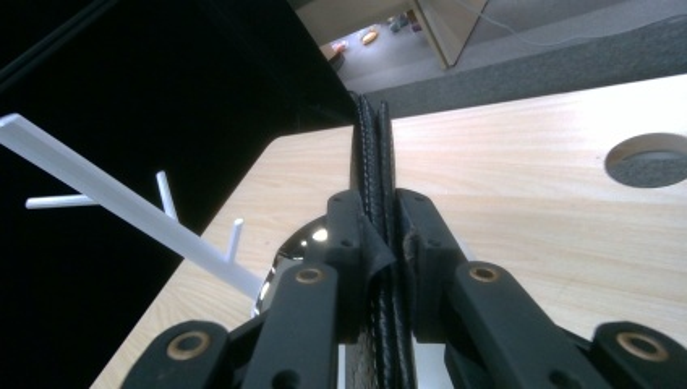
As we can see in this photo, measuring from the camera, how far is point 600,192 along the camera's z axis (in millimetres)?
255

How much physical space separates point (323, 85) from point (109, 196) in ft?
3.94

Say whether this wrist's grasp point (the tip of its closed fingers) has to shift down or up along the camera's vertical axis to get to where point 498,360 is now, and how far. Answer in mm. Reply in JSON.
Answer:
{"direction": "down", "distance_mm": 18}

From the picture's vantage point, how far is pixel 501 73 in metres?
1.53

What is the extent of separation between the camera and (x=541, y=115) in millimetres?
329

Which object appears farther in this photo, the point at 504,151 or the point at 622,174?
the point at 504,151

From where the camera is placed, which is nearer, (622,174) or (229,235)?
(622,174)

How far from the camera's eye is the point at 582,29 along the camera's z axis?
1.42 meters

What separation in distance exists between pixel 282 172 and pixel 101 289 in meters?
0.63

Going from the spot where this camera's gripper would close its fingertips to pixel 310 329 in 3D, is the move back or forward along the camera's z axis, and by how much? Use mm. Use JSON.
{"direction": "back", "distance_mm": 57}

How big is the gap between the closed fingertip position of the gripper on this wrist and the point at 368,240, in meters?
0.03

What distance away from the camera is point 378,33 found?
2647 mm

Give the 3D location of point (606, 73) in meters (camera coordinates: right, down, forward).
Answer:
(0.917, -0.419, 1.214)

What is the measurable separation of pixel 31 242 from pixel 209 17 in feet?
2.44

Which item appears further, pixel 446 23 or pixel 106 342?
pixel 446 23

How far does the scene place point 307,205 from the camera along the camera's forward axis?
1.450 ft

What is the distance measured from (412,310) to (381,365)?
0.044 feet

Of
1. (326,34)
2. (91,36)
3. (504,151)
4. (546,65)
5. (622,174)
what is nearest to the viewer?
(622,174)

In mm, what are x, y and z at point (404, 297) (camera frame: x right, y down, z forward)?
(14, 24, 83)

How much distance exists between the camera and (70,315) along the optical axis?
798 mm

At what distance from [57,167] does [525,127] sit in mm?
379

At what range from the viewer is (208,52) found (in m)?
1.04

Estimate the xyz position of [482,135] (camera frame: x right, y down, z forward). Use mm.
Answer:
(141, -60, 356)

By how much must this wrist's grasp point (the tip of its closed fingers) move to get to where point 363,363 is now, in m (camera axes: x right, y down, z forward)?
(-0.004, 0.032, -0.033)

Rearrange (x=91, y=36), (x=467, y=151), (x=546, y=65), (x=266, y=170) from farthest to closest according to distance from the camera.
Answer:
(x=546, y=65)
(x=91, y=36)
(x=266, y=170)
(x=467, y=151)

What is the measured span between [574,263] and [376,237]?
209mm

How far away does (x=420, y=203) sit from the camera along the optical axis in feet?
0.31
